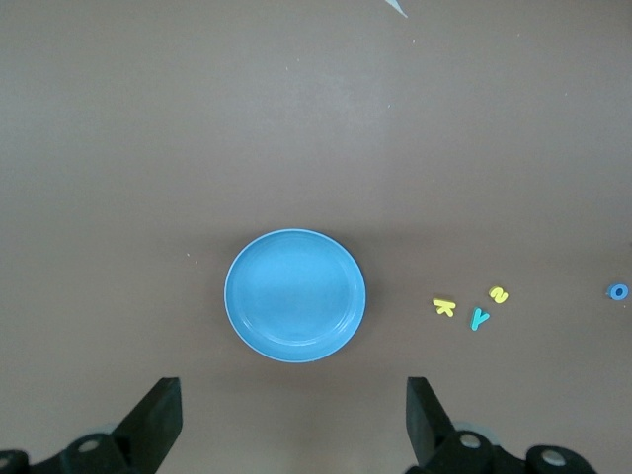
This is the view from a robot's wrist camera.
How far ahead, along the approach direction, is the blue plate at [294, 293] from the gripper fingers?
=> 39.1 centimeters.
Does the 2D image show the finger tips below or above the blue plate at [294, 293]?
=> Below.
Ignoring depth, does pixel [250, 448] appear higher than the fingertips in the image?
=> No.
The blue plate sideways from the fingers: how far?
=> 2.6 centimeters left.
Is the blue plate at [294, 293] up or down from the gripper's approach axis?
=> Down.
